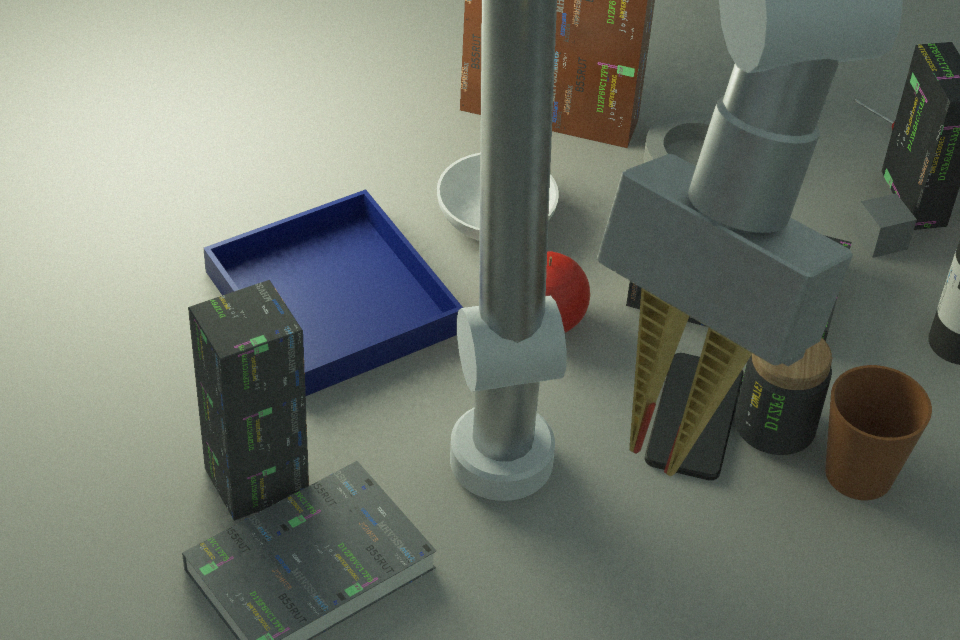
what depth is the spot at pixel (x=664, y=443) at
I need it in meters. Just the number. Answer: 1.63
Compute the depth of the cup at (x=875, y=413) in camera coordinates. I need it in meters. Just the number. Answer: 1.62
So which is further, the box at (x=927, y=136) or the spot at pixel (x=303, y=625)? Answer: box at (x=927, y=136)
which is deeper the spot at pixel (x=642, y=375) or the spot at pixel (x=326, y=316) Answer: spot at pixel (x=326, y=316)
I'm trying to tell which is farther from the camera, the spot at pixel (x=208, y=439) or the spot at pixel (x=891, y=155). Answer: spot at pixel (x=891, y=155)
